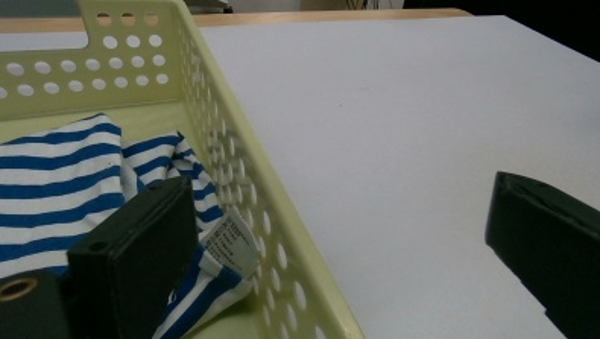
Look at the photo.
Query: Estimate the distance from the camera to the white care label at (233, 240). Report lengths in mm. Digits only.
Result: 148
Query: What depth does the camera see the spot at pixel (423, 195) at? Report lengths in mm. Digits only.
Result: 241
Query: What's the depth of the spot at pixel (315, 37) in this frame? Report lengths in mm. Digits only.
Result: 423
Query: Seen from the camera, which is farther off, the spot at pixel (234, 164) or the spot at pixel (488, 266)?
Result: spot at pixel (488, 266)
Query: In this image, is the spot at pixel (432, 307) over 310 mm away from the camera? Answer yes or no.
Result: no
Query: How far does the camera sit from the spot at pixel (562, 134)? Report lengths in mm. Digits only.
Result: 327
Query: Depth of the spot at pixel (217, 19) from the viewer? Report lengths in mm. Digits only.
Result: 479
